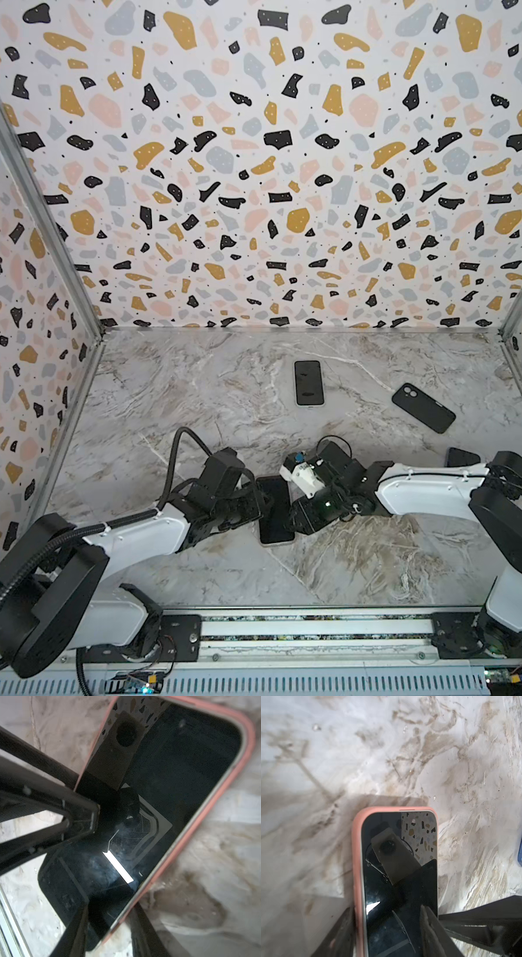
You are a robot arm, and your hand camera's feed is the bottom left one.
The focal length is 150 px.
[INFO] remaining stroke from fingertips to the pink phone case at (250, 736): 11 millimetres.
[INFO] the pink phone case at (250, 736) left/right of gripper: Right.
